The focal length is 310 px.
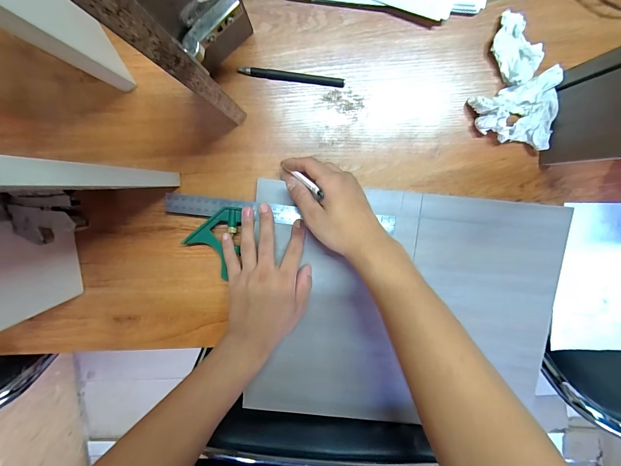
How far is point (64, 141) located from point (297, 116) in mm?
320

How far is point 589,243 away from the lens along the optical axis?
0.428m

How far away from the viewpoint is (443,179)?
16.71 inches

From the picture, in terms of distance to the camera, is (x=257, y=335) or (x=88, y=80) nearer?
(x=257, y=335)

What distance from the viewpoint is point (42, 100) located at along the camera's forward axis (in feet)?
1.362

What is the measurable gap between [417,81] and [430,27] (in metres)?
0.066

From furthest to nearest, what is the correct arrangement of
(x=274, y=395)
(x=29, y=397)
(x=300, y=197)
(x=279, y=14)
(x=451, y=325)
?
(x=29, y=397), (x=274, y=395), (x=279, y=14), (x=300, y=197), (x=451, y=325)

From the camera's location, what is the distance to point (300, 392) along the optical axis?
0.436 meters

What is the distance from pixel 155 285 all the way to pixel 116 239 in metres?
0.084

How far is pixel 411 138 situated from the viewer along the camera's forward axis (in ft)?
1.368

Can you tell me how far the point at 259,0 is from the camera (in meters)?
0.394

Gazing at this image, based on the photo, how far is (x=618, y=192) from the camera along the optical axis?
0.410 meters

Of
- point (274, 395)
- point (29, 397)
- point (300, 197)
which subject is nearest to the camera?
point (300, 197)

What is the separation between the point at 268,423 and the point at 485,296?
0.358 m

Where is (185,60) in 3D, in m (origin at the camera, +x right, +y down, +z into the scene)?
(-0.088, -0.121, 0.219)

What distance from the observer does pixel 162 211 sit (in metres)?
0.436

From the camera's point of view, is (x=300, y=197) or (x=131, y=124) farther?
(x=131, y=124)

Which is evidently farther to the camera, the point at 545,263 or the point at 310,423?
the point at 310,423

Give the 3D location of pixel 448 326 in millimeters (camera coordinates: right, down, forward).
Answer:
(126, 86, 287)

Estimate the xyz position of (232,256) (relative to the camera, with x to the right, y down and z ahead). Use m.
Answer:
(-0.101, 0.030, 0.402)

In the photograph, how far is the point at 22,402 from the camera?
3.185 feet

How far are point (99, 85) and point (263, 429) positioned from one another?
1.708ft

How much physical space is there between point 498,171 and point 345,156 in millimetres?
207
